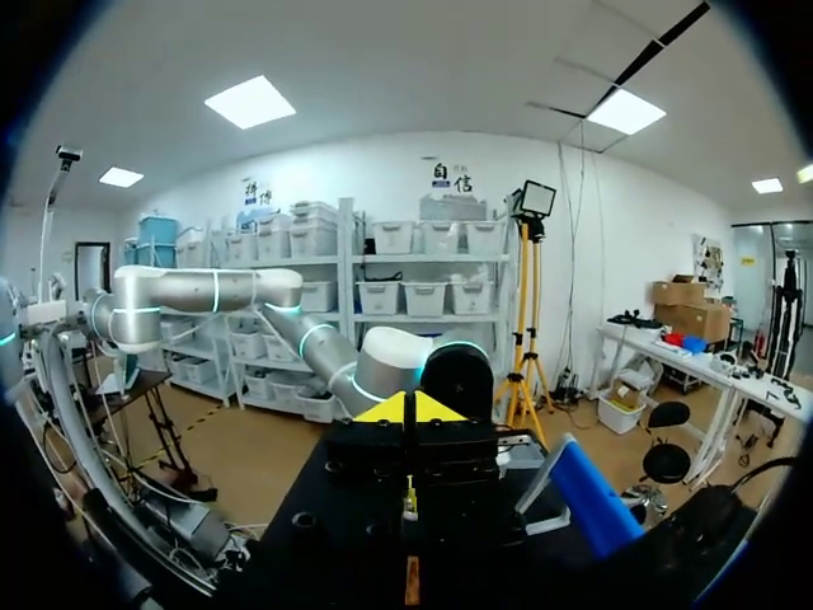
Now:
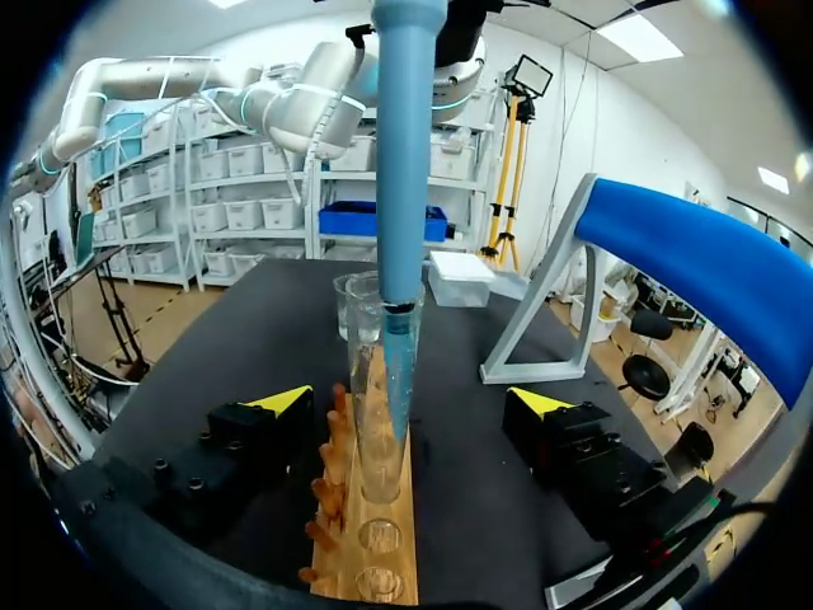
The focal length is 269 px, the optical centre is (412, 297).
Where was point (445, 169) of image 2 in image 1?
[468, 307]
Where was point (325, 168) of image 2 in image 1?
[358, 310]
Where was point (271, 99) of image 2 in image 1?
[335, 367]
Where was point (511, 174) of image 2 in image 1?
[529, 296]
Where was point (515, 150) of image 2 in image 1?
[530, 271]
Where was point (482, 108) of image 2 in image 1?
[495, 239]
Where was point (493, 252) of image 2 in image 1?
[519, 377]
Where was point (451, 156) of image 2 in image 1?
[473, 294]
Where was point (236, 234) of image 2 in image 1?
[276, 365]
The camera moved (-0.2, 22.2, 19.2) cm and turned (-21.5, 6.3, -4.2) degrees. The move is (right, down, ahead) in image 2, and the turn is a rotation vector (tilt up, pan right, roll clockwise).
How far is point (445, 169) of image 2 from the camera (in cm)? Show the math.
In image 1: (468, 307)
Lens distortion: too large to triangulate
Estimated depth ≈ 154.1 cm
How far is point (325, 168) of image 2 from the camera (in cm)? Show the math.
In image 1: (358, 310)
Lens distortion: too large to triangulate
Estimated depth ≈ 160.2 cm
